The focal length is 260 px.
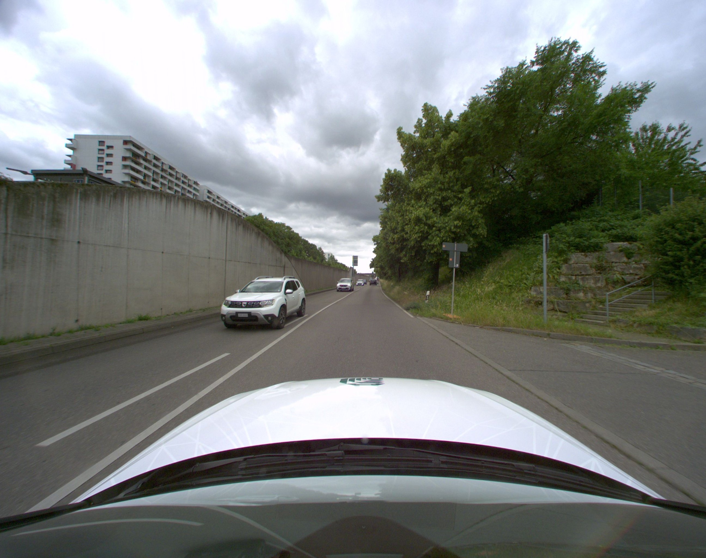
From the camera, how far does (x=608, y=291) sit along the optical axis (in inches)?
412

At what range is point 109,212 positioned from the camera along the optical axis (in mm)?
7384

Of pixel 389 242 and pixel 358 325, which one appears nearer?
pixel 358 325

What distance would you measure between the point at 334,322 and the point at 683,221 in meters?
10.9

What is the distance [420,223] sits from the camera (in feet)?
48.2

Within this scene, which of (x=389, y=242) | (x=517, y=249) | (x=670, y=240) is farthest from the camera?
(x=389, y=242)

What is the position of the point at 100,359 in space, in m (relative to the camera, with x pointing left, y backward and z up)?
(4.84, -4.96, -1.52)

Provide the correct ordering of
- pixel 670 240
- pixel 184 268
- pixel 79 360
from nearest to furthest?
pixel 79 360, pixel 670 240, pixel 184 268

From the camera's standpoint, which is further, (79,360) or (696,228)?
(696,228)

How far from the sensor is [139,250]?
8334mm

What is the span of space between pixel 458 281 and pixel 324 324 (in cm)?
1031

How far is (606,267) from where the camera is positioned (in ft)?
35.4

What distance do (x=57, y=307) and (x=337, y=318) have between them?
24.5 ft

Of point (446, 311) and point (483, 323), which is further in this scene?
point (446, 311)

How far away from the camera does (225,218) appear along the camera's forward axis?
12.9 meters

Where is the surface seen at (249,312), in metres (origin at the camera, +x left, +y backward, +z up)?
(3.36, -8.20, -1.07)

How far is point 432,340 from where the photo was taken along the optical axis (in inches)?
259

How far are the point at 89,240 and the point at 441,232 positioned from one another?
1372 centimetres

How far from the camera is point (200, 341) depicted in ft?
21.5

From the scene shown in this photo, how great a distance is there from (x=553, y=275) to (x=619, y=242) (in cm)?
337

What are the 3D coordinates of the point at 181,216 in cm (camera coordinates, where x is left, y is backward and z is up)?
(675, -1011, 232)

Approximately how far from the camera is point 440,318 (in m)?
9.99

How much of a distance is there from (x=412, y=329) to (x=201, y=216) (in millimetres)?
9781
